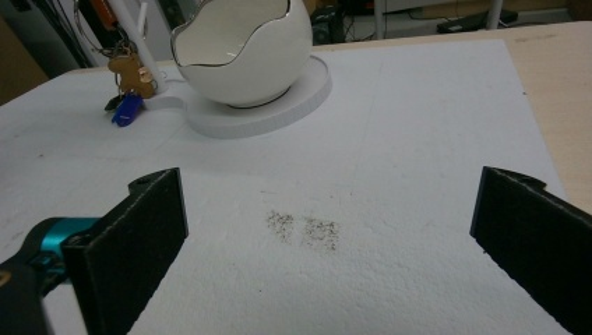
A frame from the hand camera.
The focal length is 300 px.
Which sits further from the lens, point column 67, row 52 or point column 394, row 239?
point column 67, row 52

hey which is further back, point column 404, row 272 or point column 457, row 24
point column 457, row 24

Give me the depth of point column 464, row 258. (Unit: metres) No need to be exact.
0.16

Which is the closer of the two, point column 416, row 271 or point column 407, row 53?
point column 416, row 271

